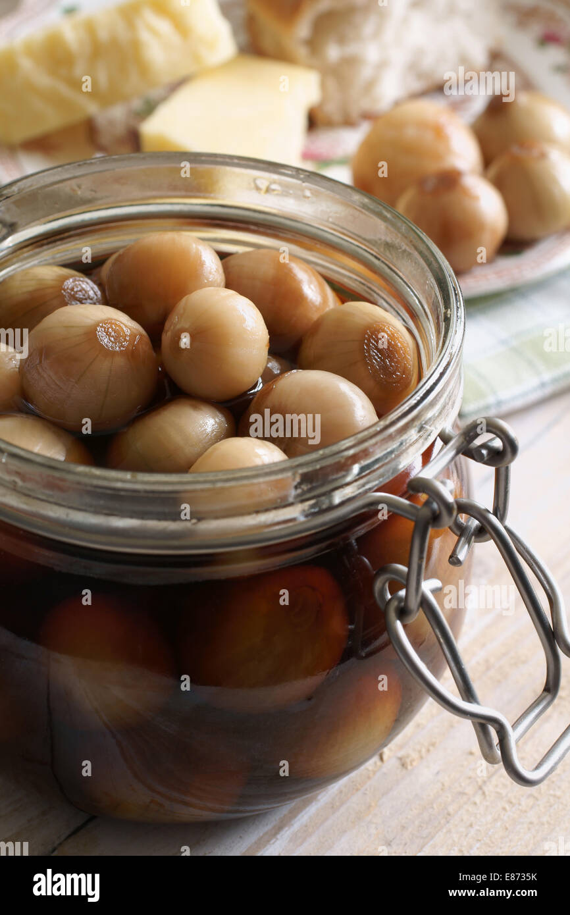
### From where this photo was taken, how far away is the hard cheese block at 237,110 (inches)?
Its depth is about 18.4in.

